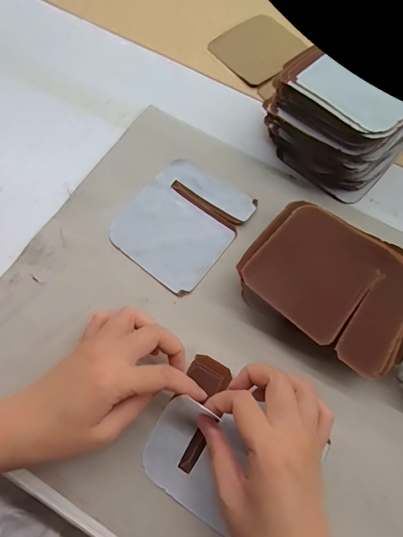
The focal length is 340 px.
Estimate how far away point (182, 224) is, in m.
0.351
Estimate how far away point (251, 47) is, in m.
0.427
